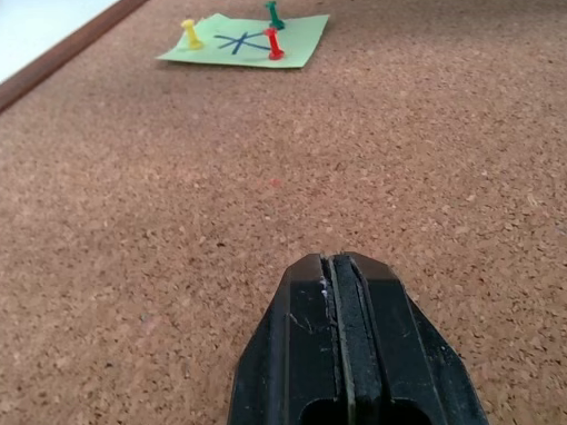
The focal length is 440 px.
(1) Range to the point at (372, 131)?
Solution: About 6.1 in.
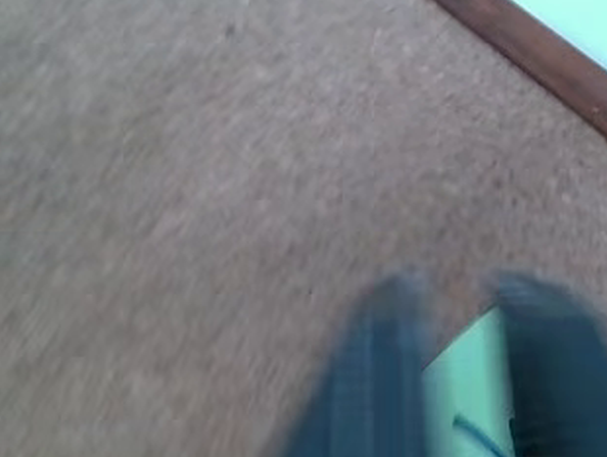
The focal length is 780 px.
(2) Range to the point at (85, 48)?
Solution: About 9.3 in.
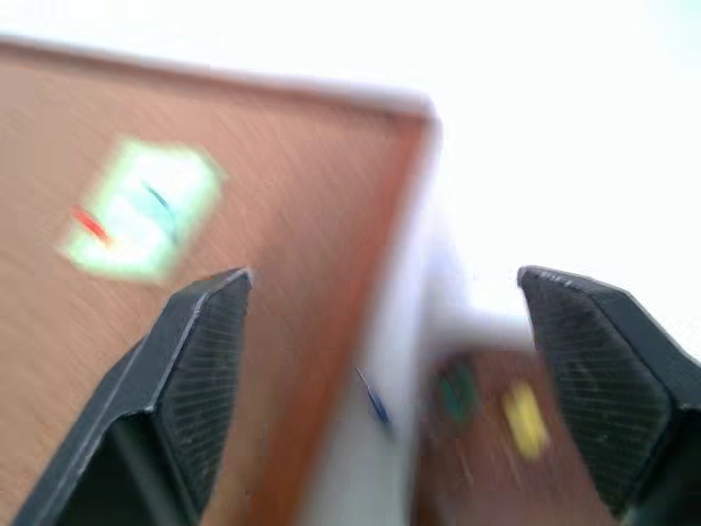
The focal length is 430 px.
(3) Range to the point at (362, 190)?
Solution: About 8.5 in.
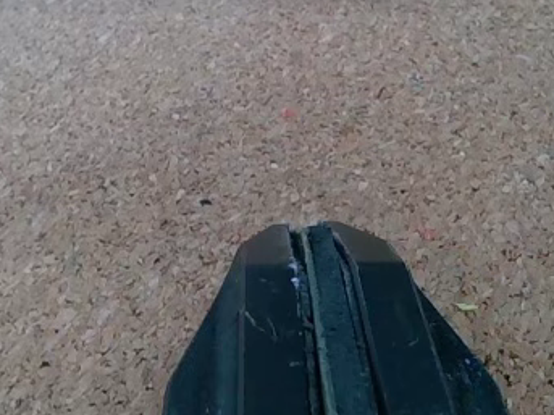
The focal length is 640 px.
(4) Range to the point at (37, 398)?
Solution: About 4.1 in.
